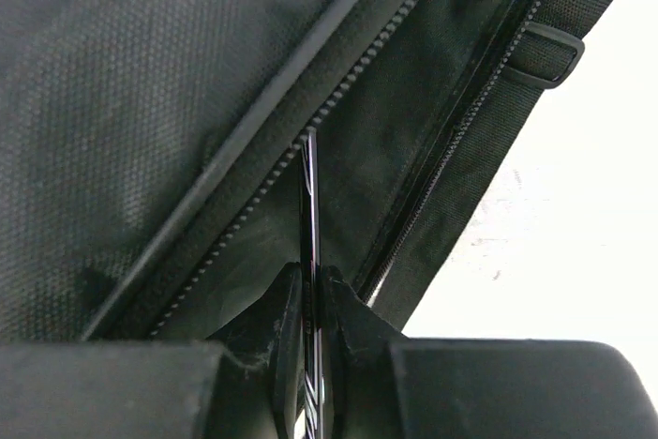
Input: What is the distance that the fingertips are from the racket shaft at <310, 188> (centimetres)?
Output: 3.7 centimeters
